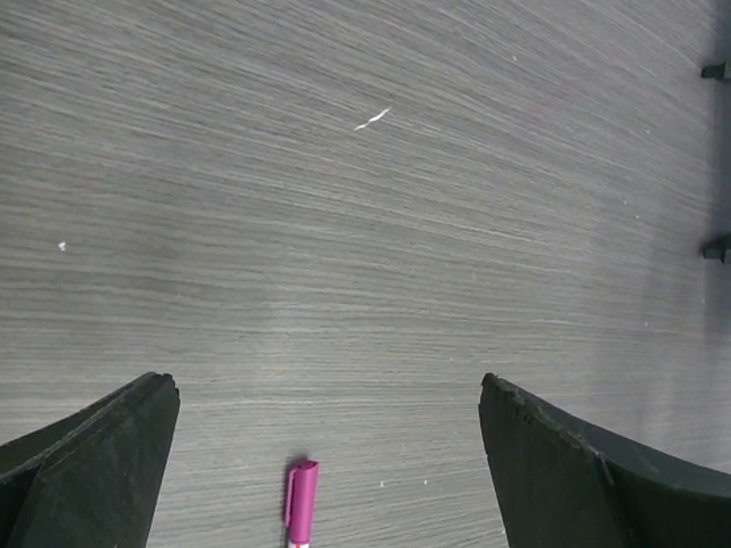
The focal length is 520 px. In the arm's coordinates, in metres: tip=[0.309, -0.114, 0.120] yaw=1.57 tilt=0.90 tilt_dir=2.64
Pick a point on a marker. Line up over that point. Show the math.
Marker: pixel (303, 474)
Going straight down, the gripper lands at: (210, 337)
Offset right in the image ≈ 0.044 m
Offset up in the image ≈ -0.072 m
Image right, in the arm's axes = (cos(yaw), sin(yaw)) = (cos(1.57), sin(1.57)) = (0.001, 1.000)
Image up, in the arm's axes = (-sin(yaw), cos(yaw)) = (-1.000, 0.001)
Move = offset right × image right + offset up × image up = 0.044 × (0.001, 1.000) + (-0.072) × (-1.000, 0.001) = (0.072, 0.044) m
Goal = tip + move = (0.309, -0.114) + (0.072, 0.044) = (0.381, -0.070) m
Length of the move = √(0.072² + 0.044²) = 0.084 m
Lined up before moving (within 0.02 m)? 0.084 ≥ 0.02, so no
